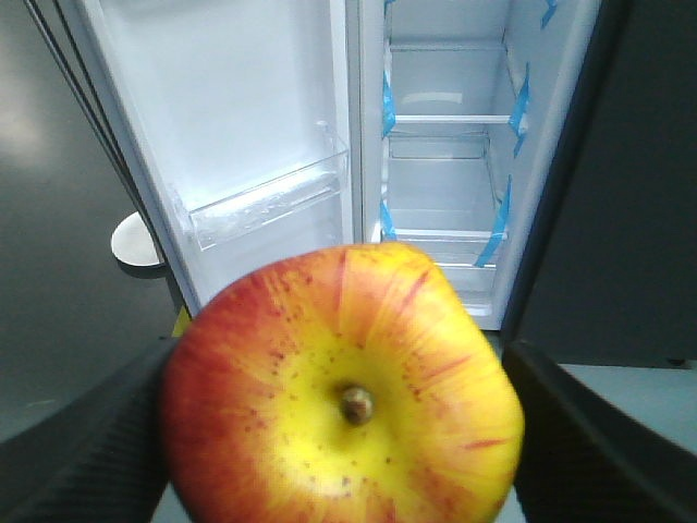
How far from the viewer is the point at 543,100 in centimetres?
100.4

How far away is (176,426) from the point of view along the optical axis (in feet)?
0.313

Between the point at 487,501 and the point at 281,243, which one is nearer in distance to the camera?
the point at 487,501

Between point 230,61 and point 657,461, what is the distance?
737mm

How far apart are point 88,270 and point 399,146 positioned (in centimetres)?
104.9

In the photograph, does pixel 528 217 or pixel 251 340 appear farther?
pixel 528 217

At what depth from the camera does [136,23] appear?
630mm

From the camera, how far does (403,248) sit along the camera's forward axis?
11.2 centimetres

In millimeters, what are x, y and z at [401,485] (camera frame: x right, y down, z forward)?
(9, 40, 91)

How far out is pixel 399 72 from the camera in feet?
4.573

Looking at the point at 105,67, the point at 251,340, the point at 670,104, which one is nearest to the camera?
the point at 251,340

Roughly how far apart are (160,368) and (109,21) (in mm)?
616

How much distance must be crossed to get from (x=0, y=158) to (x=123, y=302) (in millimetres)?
1031

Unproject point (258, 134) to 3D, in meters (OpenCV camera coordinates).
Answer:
(-0.136, -0.170, 0.824)

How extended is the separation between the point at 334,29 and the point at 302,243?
1.363ft

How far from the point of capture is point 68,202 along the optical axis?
1.953 m

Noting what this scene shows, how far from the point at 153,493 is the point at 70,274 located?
5.952 feet

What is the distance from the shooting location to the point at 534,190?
43.12 inches

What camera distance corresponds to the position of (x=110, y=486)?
80 millimetres

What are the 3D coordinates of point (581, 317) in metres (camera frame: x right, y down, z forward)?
(0.545, 0.169, 1.261)

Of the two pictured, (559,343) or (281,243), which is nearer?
(281,243)

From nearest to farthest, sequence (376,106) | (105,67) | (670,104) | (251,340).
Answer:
(251,340) → (105,67) → (670,104) → (376,106)

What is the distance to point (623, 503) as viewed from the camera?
0.229 feet
